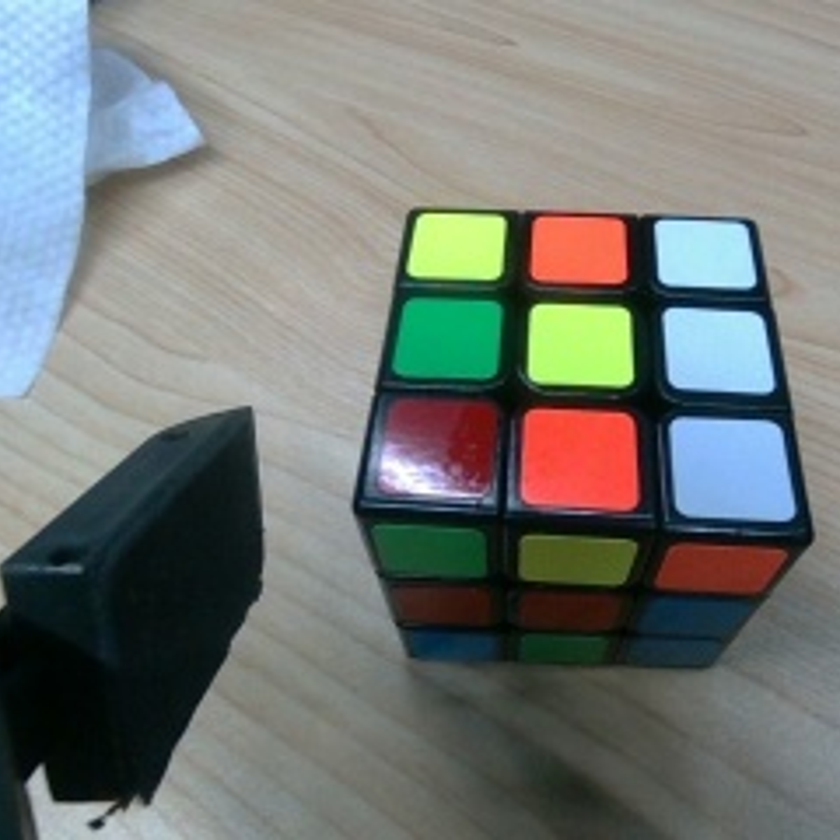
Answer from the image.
distance from camera to the puzzle cube = 98 millimetres
width (the puzzle cube) = 54 millimetres
